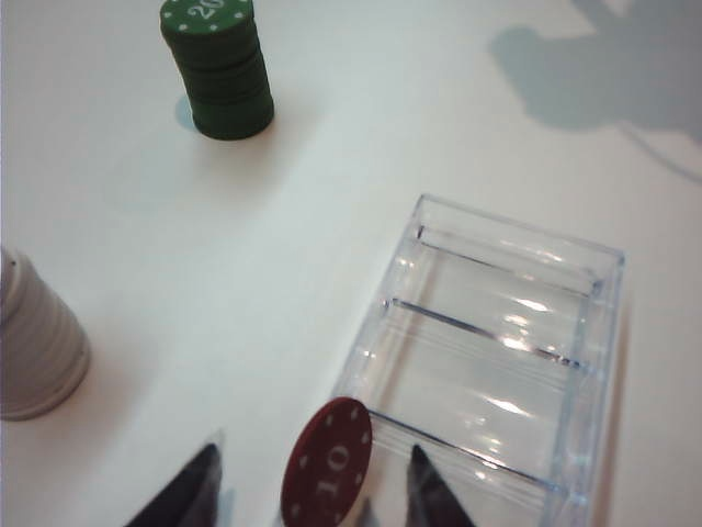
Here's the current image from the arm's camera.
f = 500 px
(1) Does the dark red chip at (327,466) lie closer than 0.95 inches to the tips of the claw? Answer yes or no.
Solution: No.
